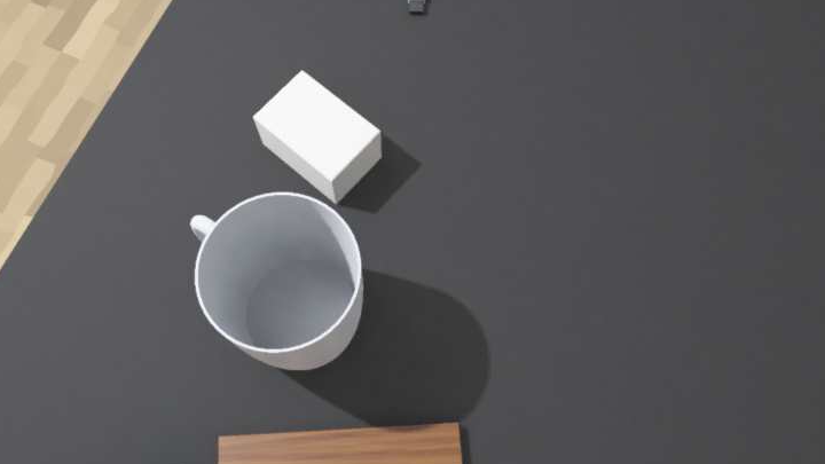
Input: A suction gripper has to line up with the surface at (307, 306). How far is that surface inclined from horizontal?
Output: 0 degrees
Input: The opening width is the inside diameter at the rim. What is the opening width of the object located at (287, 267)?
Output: 94 millimeters
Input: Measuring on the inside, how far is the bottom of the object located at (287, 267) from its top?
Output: 113 millimeters
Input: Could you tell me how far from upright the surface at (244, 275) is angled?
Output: 6 degrees
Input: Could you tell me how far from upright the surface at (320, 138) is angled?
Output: 90 degrees
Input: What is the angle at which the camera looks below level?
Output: 70 degrees
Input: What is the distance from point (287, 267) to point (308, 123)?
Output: 109 millimeters
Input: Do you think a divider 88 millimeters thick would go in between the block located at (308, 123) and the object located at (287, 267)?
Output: no
